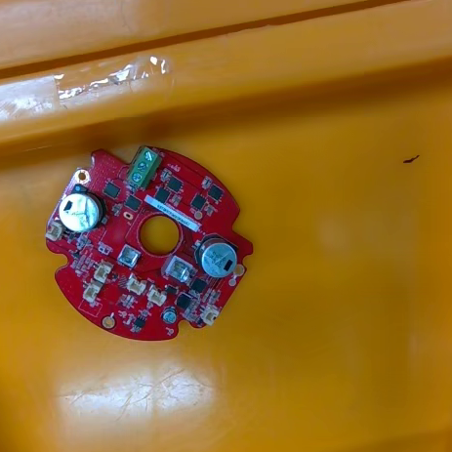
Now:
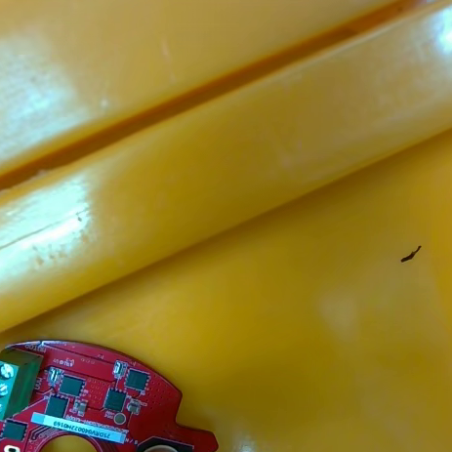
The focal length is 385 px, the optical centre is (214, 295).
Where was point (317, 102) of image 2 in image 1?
[392, 24]
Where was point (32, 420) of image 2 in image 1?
[145, 199]
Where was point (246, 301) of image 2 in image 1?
[297, 160]
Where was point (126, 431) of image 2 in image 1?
[200, 225]
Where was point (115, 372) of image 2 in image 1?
[203, 183]
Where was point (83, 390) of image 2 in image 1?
[181, 189]
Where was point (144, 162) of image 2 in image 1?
[310, 32]
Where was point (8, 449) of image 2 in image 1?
[125, 214]
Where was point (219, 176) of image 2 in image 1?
[339, 49]
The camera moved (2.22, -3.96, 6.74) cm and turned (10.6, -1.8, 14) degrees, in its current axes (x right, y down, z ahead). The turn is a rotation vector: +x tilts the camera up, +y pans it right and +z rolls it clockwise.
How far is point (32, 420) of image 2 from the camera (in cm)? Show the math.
In image 1: (145, 199)
Lens distortion: small
Corrected for the turn = (145, 199) rotated by (-10.6, 1.8, -14) degrees = (147, 289)
Parallax in y = 289 − 420 = -131 px
Pixels from centre = 289 − 295 = -6 px
Depth = (focal length × move down − pixels from centre × move ahead) / parallax = (385 × (-3.96) − (-6) × 6.74) / (-131) = (-1524.6 − (-40.44)) / (-131) = -1484.16 / (-131) = 11.3 cm
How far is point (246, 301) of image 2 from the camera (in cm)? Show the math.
In image 1: (297, 160)
Lens distortion: small
Corrected for the turn = (297, 160) rotated by (-10.6, 1.8, -14) degrees = (280, 218)
Parallax in y = 218 − 301 = -83 px
Pixels from centre = 218 − 295 = -77 px
Depth = (focal length × move down − pixels from centre × move ahead) / parallax = (385 × (-3.96) − (-77) × 6.74) / (-83) = (-1524.6 − (-518.98)) / (-83) = -1005.62 / (-83) = 12.1 cm
